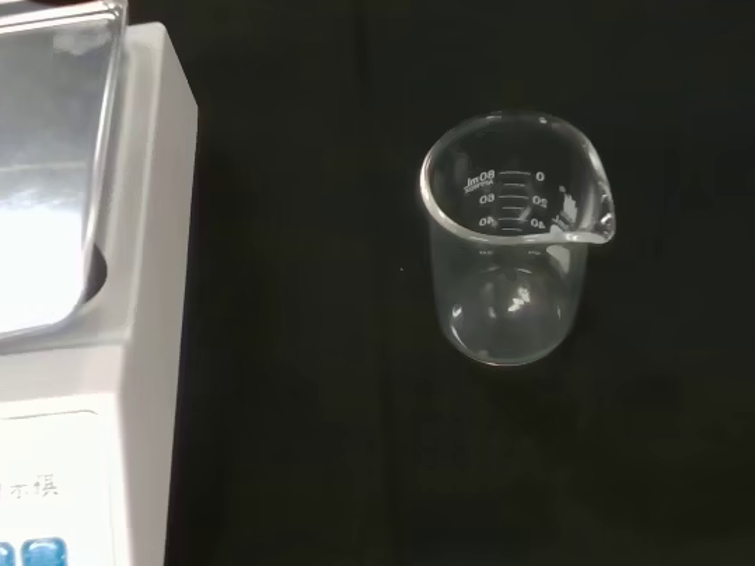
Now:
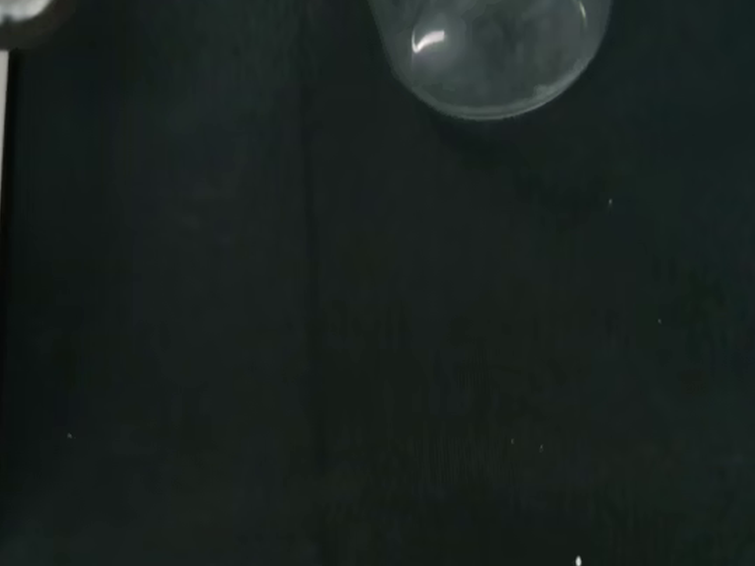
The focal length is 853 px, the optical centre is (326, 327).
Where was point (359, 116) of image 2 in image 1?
[418, 357]
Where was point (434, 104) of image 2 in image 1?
[467, 353]
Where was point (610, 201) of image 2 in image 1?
[579, 421]
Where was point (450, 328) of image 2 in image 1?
[481, 494]
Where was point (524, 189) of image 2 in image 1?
[525, 410]
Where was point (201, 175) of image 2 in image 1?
[311, 386]
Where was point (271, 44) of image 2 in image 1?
[359, 307]
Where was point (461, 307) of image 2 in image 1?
[488, 481]
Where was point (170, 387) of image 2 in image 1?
[290, 525]
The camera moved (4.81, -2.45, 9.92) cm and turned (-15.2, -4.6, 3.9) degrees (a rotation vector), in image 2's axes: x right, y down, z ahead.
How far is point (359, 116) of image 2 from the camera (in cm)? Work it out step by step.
Same point in image 1: (418, 357)
Lens distortion: small
With the camera's turn undone = (418, 357) rotated by (15.2, 4.6, -3.9) degrees = (486, 117)
Disparity in x = 486 - 359 = 127 px
Pixels from centre = 486 - 326 = 160 px
Depth = (focal length * move right - pixels from centre * move ahead) / disparity = (853 * 4.81 - 160 * 9.92) / 127 = (4102.93 - 1587.2) / 127 = 2515.73 / 127 = 19.8 cm
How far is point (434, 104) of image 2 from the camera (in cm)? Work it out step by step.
Same point in image 1: (467, 353)
Lens distortion: small
With the camera's turn undone = (467, 353) rotated by (15.2, 4.6, -3.9) degrees = (538, 109)
Disparity in x = 538 - 434 = 104 px
Pixels from centre = 538 - 326 = 212 px
Depth = (focal length * move right - pixels from centre * move ahead) / disparity = (853 * 4.81 - 212 * 9.92) / 104 = (4102.93 - 2103.04) / 104 = 1999.89 / 104 = 19.2 cm
